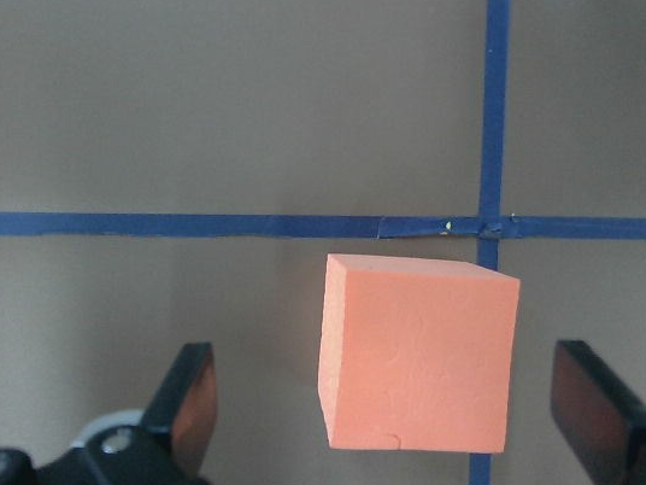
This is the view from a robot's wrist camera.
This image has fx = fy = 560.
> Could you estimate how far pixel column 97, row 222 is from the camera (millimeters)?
about 241 mm
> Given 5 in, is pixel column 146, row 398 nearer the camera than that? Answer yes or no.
no
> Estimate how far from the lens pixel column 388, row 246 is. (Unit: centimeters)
about 25.0 cm
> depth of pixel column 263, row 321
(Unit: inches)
about 9.8 in
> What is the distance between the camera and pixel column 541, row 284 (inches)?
about 10.1 in
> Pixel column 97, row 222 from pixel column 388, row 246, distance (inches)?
about 4.9 in
